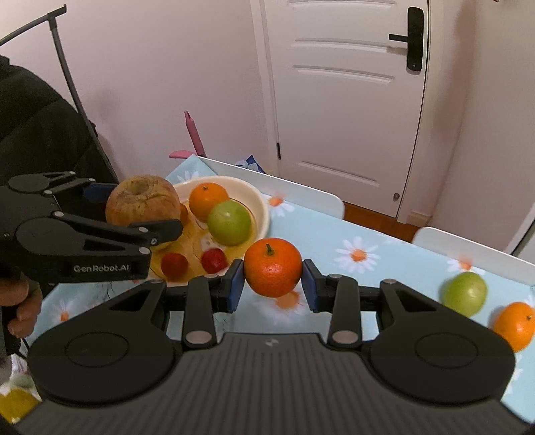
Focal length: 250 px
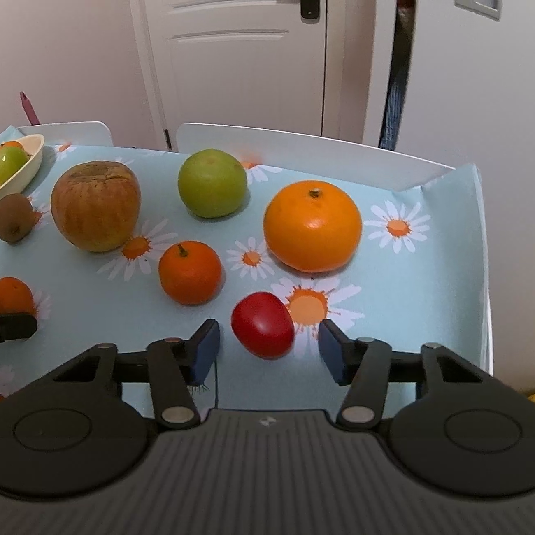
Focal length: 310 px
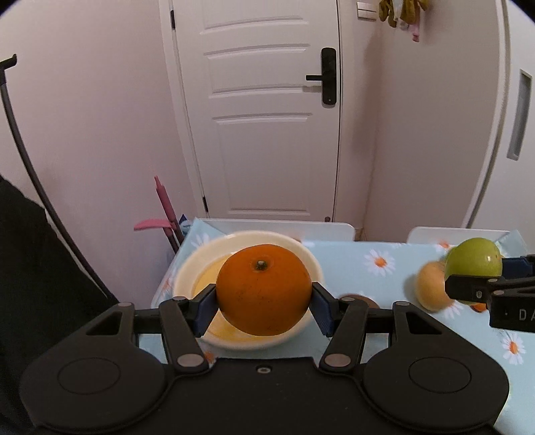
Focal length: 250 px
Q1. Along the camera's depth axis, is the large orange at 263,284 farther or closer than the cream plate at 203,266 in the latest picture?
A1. Closer.

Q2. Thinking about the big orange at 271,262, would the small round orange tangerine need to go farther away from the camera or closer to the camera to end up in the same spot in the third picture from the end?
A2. Closer.

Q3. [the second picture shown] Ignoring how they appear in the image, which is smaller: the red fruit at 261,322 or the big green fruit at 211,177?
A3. The red fruit.

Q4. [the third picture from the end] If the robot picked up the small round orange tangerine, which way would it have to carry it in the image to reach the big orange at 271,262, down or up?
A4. Down.

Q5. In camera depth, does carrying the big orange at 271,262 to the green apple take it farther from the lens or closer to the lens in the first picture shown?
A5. Farther.

